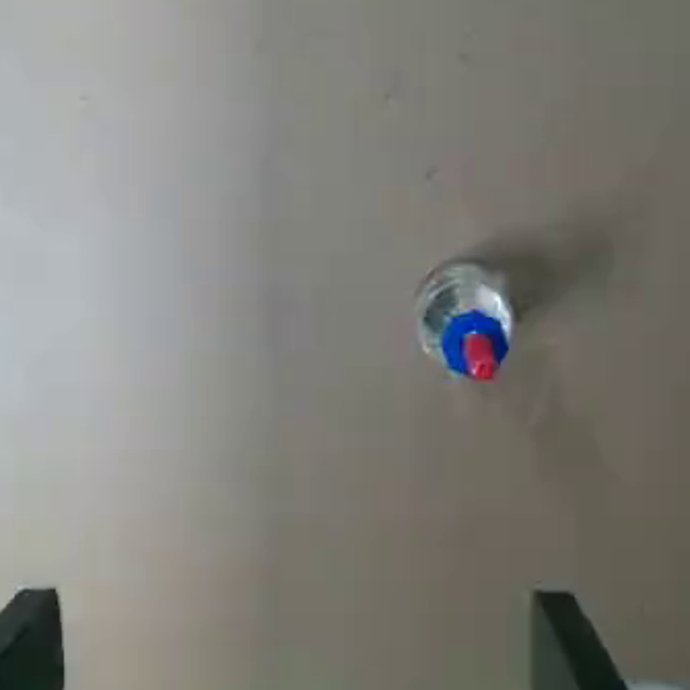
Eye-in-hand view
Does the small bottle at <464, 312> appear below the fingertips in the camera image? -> No.
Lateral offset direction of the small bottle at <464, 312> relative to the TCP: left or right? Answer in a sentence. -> To bring the tool in line with the small bottle at <464, 312>, nudge it right.
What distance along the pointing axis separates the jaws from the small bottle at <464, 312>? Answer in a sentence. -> Projected onto the approach axis, the distance from the fingertips to the small bottle at <464, 312> comes to 11.7 in.
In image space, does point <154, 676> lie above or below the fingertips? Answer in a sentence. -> In the image, point <154, 676> is below the fingertips.
